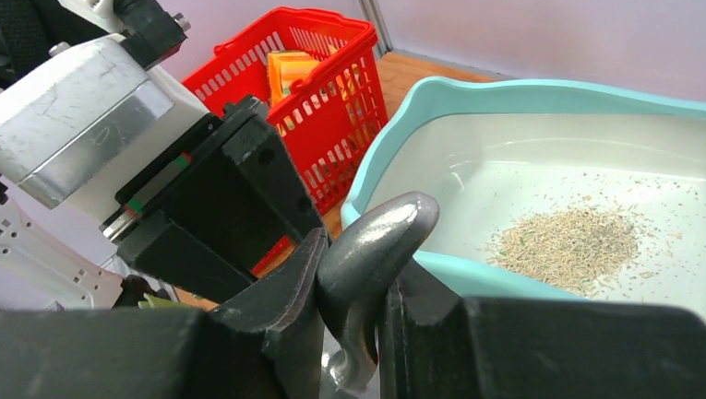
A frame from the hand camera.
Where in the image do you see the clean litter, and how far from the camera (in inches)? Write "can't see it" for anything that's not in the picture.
(567, 240), 19.7 inches
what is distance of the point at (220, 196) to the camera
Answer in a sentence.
The depth of the point at (220, 196) is 6.5 inches.
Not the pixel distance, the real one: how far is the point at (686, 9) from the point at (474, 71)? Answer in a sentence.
The actual distance between the point at (686, 9) and the point at (474, 71) is close to 14.4 inches.
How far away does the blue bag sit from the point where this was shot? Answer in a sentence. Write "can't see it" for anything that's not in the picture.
can't see it
